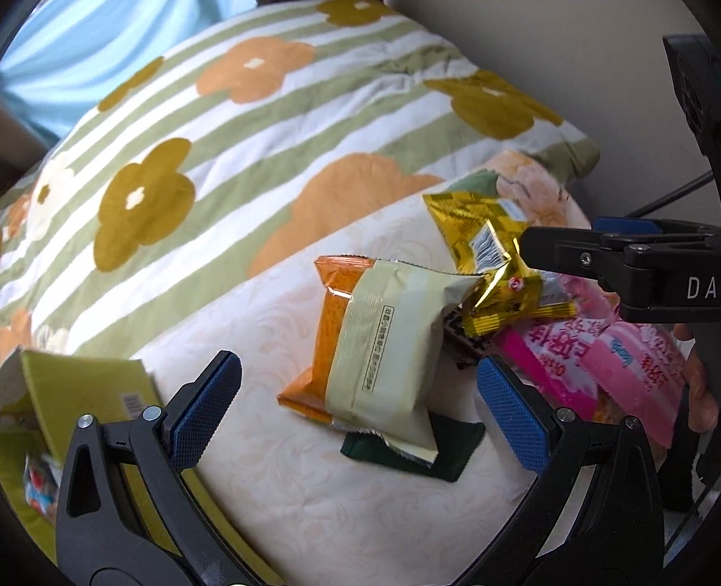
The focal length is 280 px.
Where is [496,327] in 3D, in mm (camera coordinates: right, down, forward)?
(81, 21, 152)

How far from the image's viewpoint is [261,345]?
0.191 metres

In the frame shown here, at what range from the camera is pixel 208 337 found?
192 mm

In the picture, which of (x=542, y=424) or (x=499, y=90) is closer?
(x=542, y=424)

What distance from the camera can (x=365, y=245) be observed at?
0.208 metres

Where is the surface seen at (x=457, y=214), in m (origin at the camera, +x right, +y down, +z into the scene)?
(0.070, -0.056, 0.188)

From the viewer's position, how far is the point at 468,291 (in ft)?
0.484

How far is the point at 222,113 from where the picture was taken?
1.463 ft

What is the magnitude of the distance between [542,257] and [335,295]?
0.102 m

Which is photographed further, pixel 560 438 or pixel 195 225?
pixel 195 225

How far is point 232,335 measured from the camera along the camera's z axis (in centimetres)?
19.3

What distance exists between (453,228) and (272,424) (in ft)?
0.632

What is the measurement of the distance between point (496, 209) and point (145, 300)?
497mm

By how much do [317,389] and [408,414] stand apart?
5.0 centimetres

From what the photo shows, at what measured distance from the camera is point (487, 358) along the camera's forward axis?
10.4cm

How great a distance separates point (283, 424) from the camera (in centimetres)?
17.9

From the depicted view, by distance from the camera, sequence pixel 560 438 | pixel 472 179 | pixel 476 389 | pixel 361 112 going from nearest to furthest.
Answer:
1. pixel 560 438
2. pixel 476 389
3. pixel 472 179
4. pixel 361 112

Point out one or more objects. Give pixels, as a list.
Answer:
- green box [87,406]
